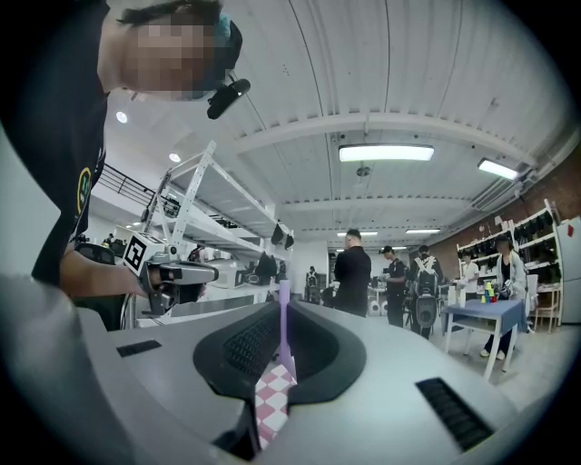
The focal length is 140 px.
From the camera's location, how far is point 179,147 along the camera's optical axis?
1724mm

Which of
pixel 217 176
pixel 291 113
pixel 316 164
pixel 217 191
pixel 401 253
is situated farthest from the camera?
pixel 401 253

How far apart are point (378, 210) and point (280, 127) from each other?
3.097 meters

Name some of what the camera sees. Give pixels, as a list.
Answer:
- purple straw (283, 336)

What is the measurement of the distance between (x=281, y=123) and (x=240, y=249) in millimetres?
1619

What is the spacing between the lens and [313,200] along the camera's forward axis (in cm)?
318.5

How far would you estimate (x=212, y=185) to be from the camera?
1.026 m

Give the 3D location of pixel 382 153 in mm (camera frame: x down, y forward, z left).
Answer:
(-903, 1282, -1077)

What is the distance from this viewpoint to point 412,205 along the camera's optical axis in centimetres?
256.9

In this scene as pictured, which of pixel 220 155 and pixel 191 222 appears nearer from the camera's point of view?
pixel 191 222

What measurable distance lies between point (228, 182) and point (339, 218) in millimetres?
3546

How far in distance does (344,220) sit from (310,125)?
3167 millimetres

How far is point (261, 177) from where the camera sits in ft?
8.150

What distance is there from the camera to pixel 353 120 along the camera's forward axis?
116.9 cm

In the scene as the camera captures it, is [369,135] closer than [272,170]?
Yes

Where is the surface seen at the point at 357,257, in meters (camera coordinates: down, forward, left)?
(0.265, 1.342, -0.712)

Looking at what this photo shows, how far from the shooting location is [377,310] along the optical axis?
3673mm

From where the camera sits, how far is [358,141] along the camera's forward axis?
1.539 metres
